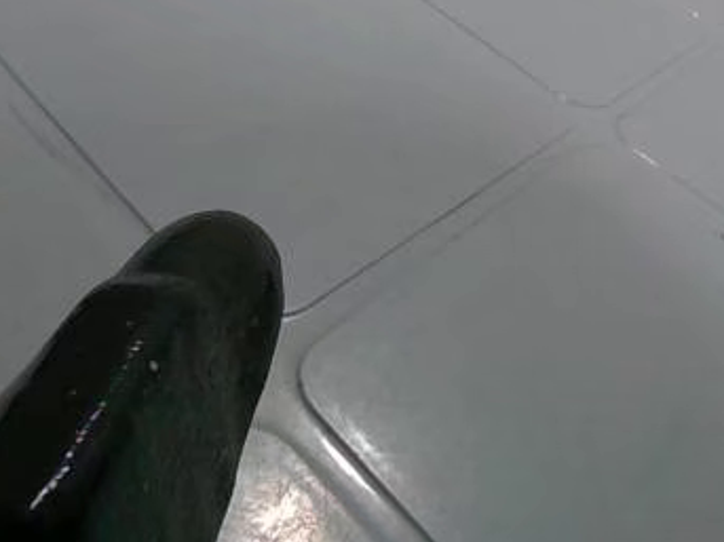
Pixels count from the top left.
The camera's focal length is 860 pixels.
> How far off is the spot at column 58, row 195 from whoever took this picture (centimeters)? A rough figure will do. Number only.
13
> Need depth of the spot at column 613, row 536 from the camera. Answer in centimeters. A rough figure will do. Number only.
11
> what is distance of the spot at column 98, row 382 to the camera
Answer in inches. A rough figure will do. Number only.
3
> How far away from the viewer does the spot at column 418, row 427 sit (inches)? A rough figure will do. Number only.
4
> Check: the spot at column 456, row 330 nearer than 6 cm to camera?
no
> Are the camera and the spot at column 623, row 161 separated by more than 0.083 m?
yes
